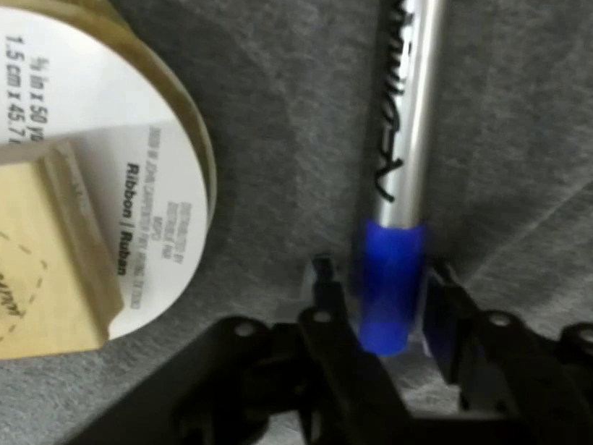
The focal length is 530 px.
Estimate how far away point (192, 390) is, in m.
0.098
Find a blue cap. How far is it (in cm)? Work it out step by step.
Location: (392, 263)
Edge pixels: (362, 287), (418, 292)
Size in pixels = √((418 - 362)² + (292 - 287)²) = 56 px
True size ≈ 1.8 cm
Depth = focal length · true size / size in pixels = 530 · 1.8 / 56 = 17.0 cm
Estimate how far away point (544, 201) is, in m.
0.161
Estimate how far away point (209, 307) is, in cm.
18.3
